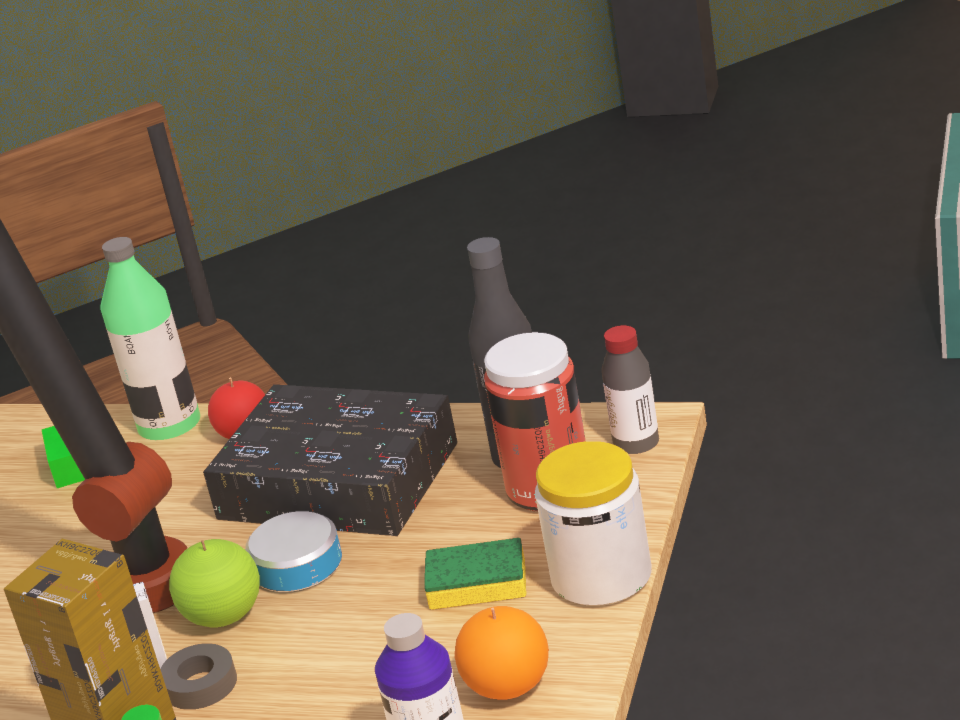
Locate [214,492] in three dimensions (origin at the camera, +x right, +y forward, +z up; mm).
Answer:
(-255, 1869, -127)

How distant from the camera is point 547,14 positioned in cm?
465.0

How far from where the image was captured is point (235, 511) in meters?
1.87

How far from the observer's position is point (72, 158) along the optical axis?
3.01 metres

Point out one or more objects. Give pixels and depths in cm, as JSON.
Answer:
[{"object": "can", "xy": [295, 551], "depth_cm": 176.0}, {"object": "box", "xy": [333, 457], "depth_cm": 184.2}]

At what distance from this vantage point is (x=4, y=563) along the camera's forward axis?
188.5 centimetres

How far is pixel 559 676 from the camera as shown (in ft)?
5.27

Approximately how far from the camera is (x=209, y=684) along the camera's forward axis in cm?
164.2

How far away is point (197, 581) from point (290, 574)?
3.65 inches

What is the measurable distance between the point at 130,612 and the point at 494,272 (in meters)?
0.48

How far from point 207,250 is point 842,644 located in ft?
6.67

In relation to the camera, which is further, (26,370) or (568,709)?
(26,370)

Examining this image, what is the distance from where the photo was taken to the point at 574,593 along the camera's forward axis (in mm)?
1671

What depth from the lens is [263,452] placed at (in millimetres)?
1870

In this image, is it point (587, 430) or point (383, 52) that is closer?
point (587, 430)

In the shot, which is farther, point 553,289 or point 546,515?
point 553,289

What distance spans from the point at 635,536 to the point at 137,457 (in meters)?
0.45

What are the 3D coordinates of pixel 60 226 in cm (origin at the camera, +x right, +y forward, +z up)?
(-65.5, 304.3, 20.8)
